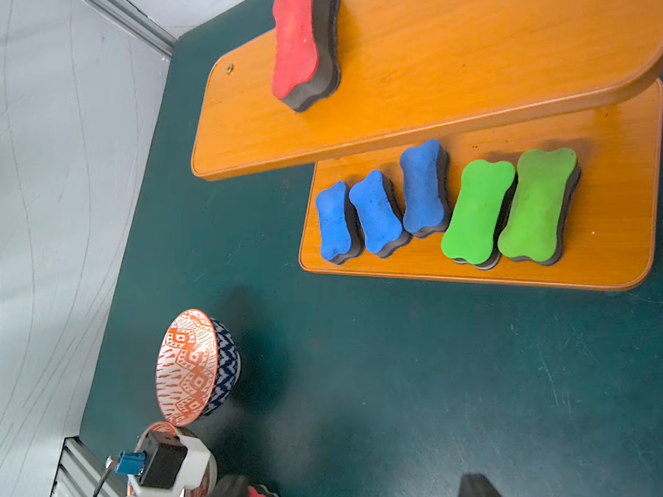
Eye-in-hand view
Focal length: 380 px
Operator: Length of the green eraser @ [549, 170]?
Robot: 2.8 inches.
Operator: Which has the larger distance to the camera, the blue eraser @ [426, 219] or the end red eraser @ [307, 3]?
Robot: The blue eraser.
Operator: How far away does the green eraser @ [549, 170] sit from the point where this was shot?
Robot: 9.9 inches.
